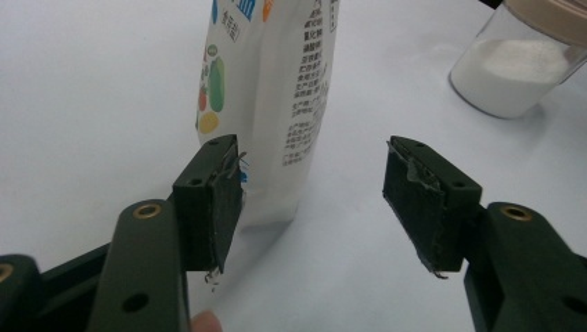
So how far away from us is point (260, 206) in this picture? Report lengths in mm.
Around 134 mm.
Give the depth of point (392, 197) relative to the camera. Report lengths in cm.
I'd say 11 cm.
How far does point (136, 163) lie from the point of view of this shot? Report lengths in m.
Its depth is about 0.16 m.
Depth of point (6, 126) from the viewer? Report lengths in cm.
The depth is 16 cm.
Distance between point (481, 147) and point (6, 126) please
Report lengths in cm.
approx 32 cm
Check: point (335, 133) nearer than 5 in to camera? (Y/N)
N
